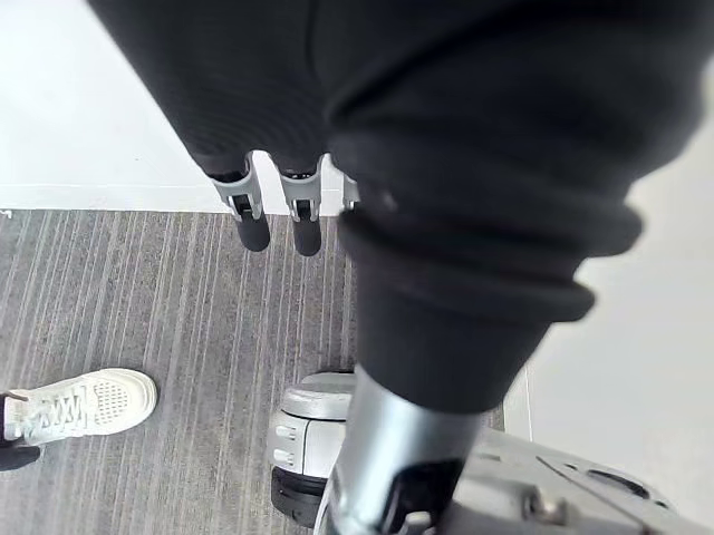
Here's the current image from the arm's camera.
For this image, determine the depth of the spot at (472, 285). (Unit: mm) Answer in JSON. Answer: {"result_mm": 64}
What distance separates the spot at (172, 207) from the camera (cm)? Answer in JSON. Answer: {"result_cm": 64.9}
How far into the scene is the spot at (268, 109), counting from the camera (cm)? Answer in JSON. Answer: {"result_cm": 7.7}
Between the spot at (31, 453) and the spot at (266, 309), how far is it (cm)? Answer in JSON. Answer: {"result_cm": 40.0}
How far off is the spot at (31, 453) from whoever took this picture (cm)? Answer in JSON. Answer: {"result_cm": 49.6}
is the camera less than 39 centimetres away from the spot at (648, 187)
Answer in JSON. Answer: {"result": true}
